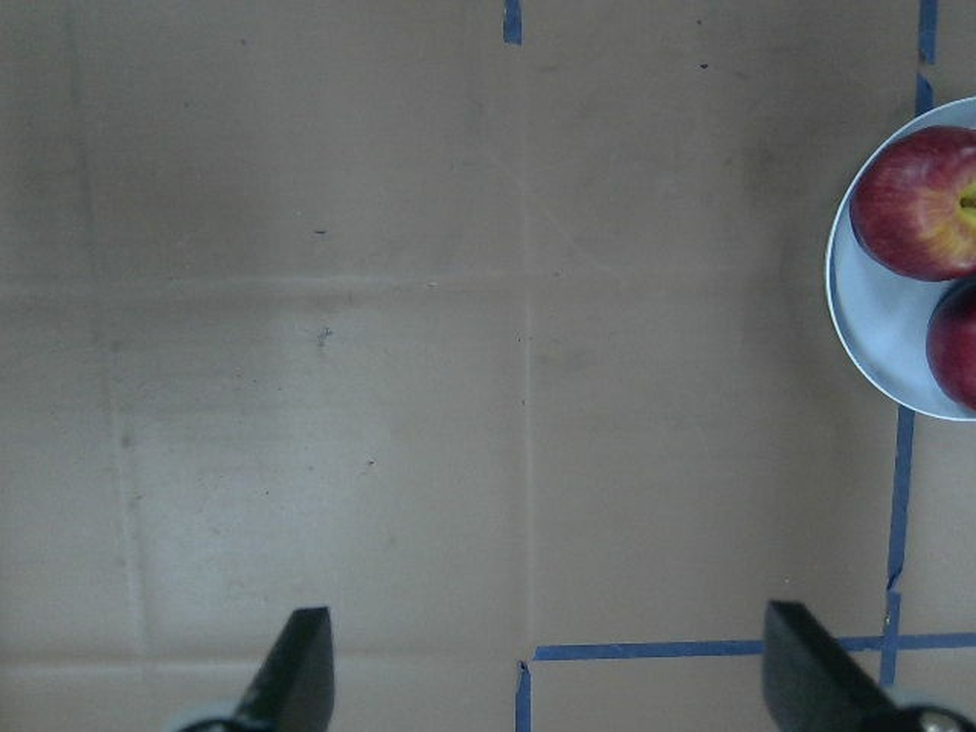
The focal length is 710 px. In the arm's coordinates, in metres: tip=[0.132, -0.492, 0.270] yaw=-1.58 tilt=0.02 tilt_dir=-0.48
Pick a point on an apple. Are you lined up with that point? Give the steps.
Apple: at (912, 202)
Where the gripper would land: (510, 427)
Error right in the image ~ 0.195 m
Error up in the image ~ 0.119 m
Image right, in the arm's axes = (cos(yaw), sin(yaw)) = (cos(-1.58), sin(-1.58)) = (-0.009, -1.000)
Image up, in the arm's axes = (-sin(yaw), cos(yaw)) = (1.000, -0.009)
Move = error right * image right + error up * image up = 0.195 * (-0.009, -1.000) + 0.119 * (1.000, -0.009) = (0.117, -0.196) m
Goal = tip + move = (0.132, -0.492) + (0.117, -0.196) = (0.249, -0.688) m
Distance to move = sqrt(0.117**2 + (-0.196)**2) = 0.228 m
Lined up (within 0.02 m)? 0.228 >= 0.02, so no
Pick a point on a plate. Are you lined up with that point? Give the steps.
Plate: at (882, 308)
Where the gripper would land: (510, 427)
Error right in the image ~ 0.218 m
Error up in the image ~ 0.067 m
Image right, in the arm's axes = (cos(yaw), sin(yaw)) = (cos(-1.58), sin(-1.58)) = (-0.009, -1.000)
Image up, in the arm's axes = (-sin(yaw), cos(yaw)) = (1.000, -0.009)
Move = error right * image right + error up * image up = 0.218 * (-0.009, -1.000) + 0.067 * (1.000, -0.009) = (0.065, -0.219) m
Goal = tip + move = (0.132, -0.492) + (0.065, -0.219) = (0.197, -0.711) m
Distance to move = sqrt(0.065**2 + (-0.219)**2) = 0.228 m
Lined up (within 0.02 m)? 0.228 >= 0.02, so no
